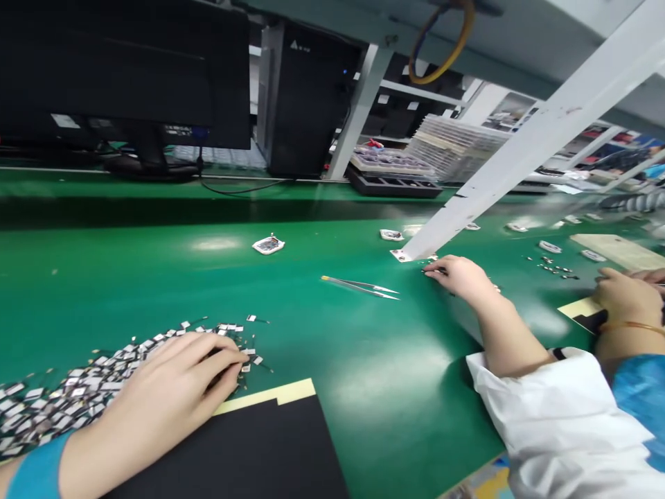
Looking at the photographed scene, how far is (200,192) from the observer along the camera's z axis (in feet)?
1.654

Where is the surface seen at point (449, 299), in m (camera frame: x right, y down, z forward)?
(0.192, 0.110, 0.370)

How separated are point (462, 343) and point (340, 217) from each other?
589 millimetres

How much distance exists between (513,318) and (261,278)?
0.334 meters

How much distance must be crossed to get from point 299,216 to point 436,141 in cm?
64.9

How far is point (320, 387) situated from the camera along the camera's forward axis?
8.48 inches

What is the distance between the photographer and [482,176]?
308mm

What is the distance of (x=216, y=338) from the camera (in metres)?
0.191

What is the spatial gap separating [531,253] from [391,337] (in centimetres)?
53.1

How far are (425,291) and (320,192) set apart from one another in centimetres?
51.3

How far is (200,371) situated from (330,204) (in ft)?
2.218

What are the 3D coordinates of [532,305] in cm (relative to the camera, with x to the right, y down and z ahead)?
(36.4, 13.7, 42.5)

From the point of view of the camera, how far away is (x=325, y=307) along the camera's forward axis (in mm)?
289

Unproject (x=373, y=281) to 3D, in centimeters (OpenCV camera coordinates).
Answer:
(6.5, 6.9, 35.4)

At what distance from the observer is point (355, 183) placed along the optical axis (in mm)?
673

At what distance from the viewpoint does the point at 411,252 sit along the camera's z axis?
426mm

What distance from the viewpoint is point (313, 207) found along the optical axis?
0.753 meters

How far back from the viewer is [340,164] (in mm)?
640
